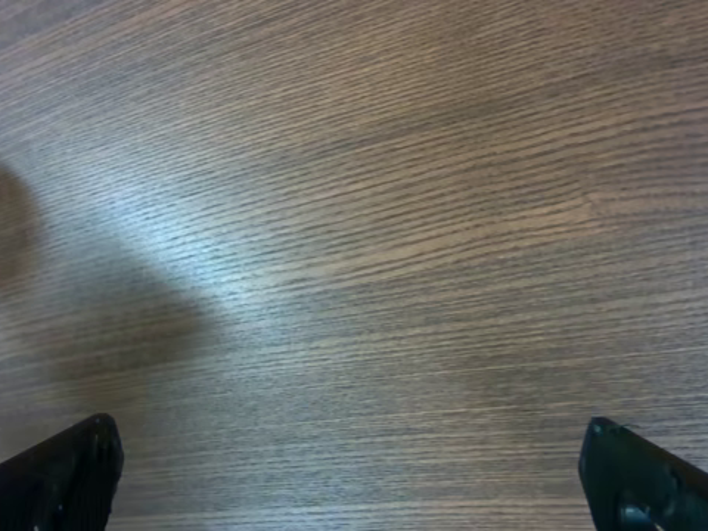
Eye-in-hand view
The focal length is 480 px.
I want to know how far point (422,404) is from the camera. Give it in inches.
7.0
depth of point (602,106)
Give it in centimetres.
16.3
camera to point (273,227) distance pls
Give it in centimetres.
19.5
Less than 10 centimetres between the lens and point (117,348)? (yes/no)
No
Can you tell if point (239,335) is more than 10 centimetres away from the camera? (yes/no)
Yes
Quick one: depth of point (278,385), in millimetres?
193
